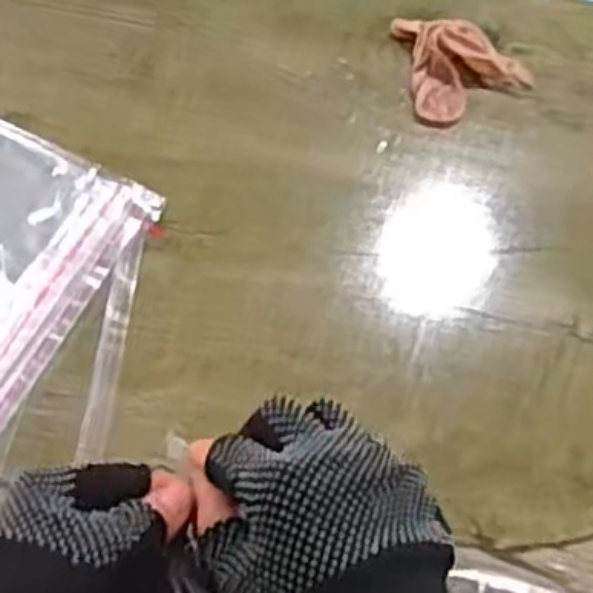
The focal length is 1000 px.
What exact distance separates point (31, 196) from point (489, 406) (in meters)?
0.268

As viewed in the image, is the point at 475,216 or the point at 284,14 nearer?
the point at 475,216

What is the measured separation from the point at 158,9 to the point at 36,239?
0.191m

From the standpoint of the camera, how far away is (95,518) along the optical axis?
0.382 meters

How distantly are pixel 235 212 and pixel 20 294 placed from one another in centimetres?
12.6

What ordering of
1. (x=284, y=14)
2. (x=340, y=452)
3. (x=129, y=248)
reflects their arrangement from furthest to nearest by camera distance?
(x=284, y=14) > (x=129, y=248) > (x=340, y=452)

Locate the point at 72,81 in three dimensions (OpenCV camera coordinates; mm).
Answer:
(-137, -132, 599)

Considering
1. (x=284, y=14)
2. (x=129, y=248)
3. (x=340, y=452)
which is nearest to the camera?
(x=340, y=452)

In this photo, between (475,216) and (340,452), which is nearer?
(340,452)

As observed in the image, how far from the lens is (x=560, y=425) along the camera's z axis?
51.1 centimetres

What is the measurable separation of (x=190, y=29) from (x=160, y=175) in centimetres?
11.5

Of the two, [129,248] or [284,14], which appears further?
[284,14]

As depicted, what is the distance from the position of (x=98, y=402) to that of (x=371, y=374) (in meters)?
0.138

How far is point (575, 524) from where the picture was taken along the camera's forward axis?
19.25 inches

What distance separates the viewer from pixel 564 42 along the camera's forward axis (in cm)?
64.3

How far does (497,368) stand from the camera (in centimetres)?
52.3

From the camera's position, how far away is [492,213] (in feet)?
1.865

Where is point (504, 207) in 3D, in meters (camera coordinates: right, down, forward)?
(0.116, -0.051, 0.571)

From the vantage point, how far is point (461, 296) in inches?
21.32

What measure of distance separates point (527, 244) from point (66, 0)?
32.9 cm

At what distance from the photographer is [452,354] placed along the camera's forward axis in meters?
0.525

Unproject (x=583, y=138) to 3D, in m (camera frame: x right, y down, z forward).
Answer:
(0.168, -0.094, 0.598)

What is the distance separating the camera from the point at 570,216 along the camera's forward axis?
570 millimetres
